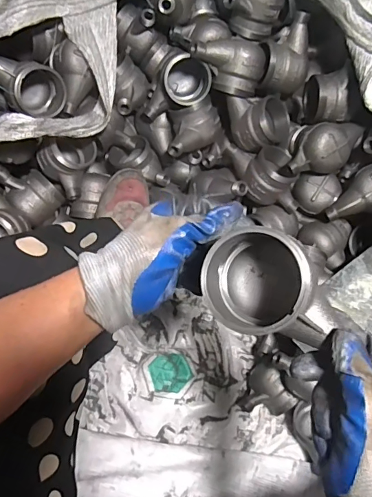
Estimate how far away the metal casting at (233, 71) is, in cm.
68.9
